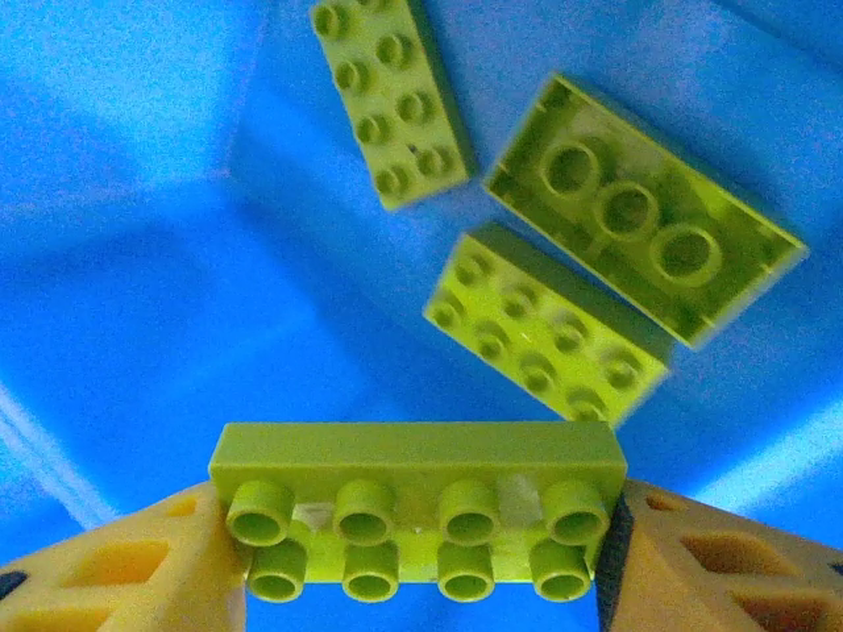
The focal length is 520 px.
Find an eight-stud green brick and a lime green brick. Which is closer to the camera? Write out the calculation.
Eight-stud green brick: pixel (370, 507), depth ~ 7.5 cm
Lime green brick: pixel (648, 223), depth ~ 11.6 cm
Depths: 7.5 < 11.6
Closer to the camera: eight-stud green brick
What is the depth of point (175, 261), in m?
0.166
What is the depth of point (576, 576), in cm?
8.8
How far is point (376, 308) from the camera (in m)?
0.191
